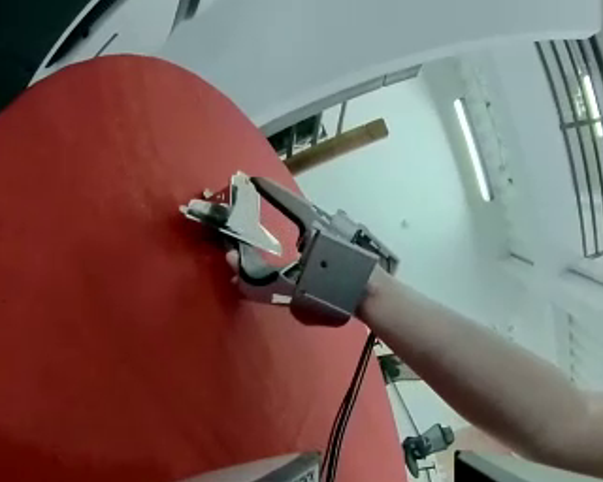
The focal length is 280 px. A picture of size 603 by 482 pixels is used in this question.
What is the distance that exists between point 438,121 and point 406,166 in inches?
27.50

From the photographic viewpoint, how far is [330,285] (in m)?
0.238

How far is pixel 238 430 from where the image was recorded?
21.5cm

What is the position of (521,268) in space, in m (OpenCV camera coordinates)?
(2.702, 0.207, 2.883)

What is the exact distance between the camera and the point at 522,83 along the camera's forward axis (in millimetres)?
2035

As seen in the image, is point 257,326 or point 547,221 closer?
point 257,326

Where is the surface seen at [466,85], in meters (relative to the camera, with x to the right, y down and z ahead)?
(1.791, -1.975, 2.982)

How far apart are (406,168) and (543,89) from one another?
1779mm

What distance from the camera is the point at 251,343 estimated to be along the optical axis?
0.303 metres

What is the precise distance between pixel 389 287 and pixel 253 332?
161 millimetres

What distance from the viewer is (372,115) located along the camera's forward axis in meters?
3.420

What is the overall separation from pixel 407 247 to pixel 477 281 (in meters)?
1.147

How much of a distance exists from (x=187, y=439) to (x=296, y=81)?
977 millimetres

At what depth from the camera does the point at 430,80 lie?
10.512 ft

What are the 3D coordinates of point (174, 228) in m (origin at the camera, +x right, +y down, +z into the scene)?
(-0.121, -0.015, 0.281)

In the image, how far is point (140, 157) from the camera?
0.275m

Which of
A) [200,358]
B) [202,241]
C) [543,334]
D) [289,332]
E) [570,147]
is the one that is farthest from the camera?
[543,334]

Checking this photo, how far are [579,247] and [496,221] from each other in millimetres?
1314

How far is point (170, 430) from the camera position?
165mm

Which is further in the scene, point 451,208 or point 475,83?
point 451,208

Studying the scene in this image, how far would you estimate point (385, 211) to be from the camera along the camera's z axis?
359.1 cm

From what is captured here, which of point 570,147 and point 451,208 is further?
point 451,208

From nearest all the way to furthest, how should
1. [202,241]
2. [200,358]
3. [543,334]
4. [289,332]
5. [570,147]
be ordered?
1. [200,358]
2. [202,241]
3. [289,332]
4. [570,147]
5. [543,334]
